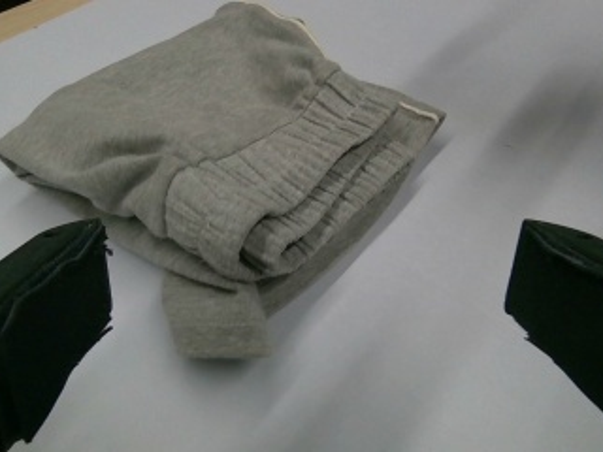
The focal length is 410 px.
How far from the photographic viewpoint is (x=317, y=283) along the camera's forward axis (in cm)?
20.6

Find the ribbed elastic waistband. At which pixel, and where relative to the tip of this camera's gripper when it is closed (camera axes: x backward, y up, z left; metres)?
(293,189), offset (-0.082, 0.025, 0.007)

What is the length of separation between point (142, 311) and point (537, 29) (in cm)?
38.9

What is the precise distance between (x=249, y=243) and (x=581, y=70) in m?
0.31

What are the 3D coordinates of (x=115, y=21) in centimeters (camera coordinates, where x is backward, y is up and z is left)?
(-34.7, 17.9, 16.3)

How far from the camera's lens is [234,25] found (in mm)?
291

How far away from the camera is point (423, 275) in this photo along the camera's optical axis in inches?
8.34

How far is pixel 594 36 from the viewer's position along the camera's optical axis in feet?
1.17

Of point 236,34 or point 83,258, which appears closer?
point 83,258

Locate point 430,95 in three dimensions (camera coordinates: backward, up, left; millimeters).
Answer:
(-301, 95, -93)

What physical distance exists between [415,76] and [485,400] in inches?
9.15

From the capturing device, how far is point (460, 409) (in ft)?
0.57

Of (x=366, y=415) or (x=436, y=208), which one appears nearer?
(x=366, y=415)

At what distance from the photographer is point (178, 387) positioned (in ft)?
0.57

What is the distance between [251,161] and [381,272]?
3.41 inches

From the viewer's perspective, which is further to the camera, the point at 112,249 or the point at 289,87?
the point at 289,87

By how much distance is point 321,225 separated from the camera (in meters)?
0.20

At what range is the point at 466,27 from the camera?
361 mm
